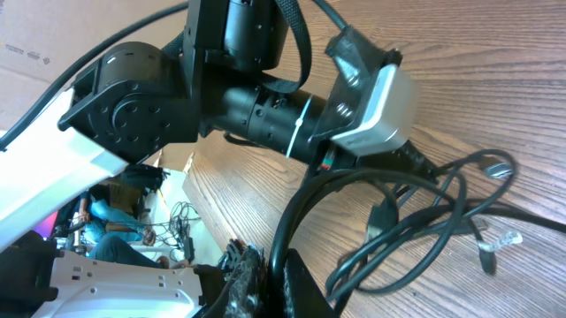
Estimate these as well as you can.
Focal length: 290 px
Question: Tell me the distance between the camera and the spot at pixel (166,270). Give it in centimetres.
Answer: 41.4 centimeters

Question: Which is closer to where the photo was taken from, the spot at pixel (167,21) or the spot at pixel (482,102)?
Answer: The spot at pixel (482,102)

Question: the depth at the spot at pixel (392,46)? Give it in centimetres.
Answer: 47.3 centimeters

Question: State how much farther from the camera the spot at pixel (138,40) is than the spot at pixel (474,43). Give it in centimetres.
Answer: 39.6 centimeters

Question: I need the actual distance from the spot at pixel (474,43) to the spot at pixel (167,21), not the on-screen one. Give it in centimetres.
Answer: 74.1 centimeters

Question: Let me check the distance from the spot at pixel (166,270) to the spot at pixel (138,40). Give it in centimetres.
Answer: 64.0 centimeters

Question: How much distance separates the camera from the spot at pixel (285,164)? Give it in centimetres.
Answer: 60.2 centimeters

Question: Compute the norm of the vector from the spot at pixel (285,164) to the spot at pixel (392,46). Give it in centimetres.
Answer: 29.5 centimeters

